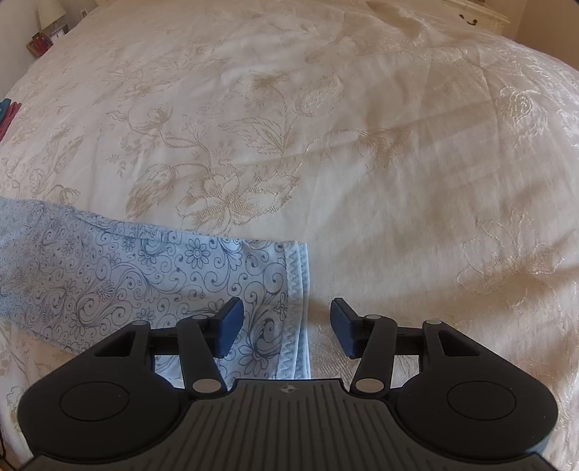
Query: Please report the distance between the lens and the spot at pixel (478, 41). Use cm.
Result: 20.7 cm
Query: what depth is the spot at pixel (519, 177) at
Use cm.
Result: 14.0 cm
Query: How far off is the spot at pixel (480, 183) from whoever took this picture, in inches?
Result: 6.0 in
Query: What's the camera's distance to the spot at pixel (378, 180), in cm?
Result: 18.8 cm
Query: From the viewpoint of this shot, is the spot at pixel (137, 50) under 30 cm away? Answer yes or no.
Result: no
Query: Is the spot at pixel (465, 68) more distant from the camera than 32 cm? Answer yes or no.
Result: no
